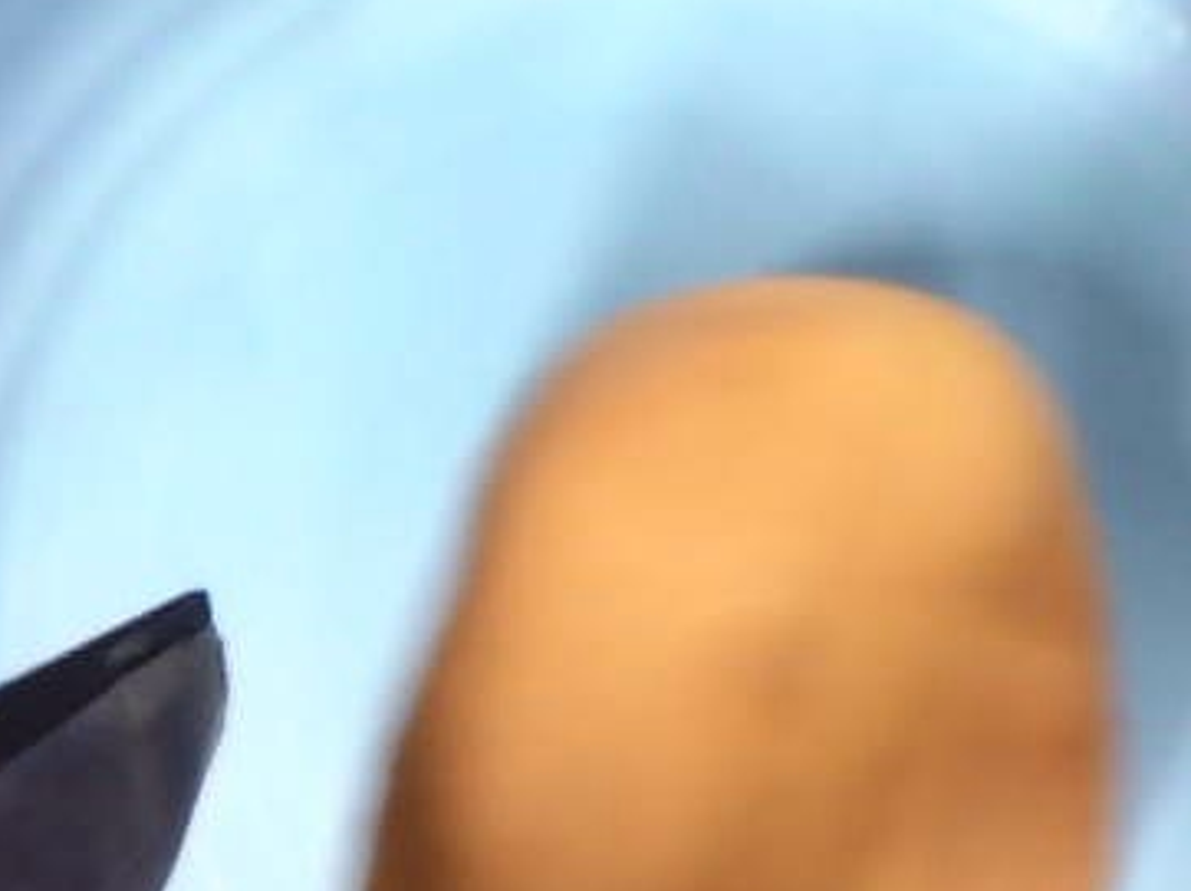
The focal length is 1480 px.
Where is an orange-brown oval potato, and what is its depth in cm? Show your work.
Pixel: (761, 738)
Edge pixels: (419, 710), (1107, 710)
Apparent size = 1107 - 419 = 688 px
Real size: about 5.4 cm
Depth = focal length * real size / apparent size = 1480 * 5.4 / 688 = 11.6 cm
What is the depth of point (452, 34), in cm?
16.7
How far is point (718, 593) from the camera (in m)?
0.109
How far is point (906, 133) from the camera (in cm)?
16.3
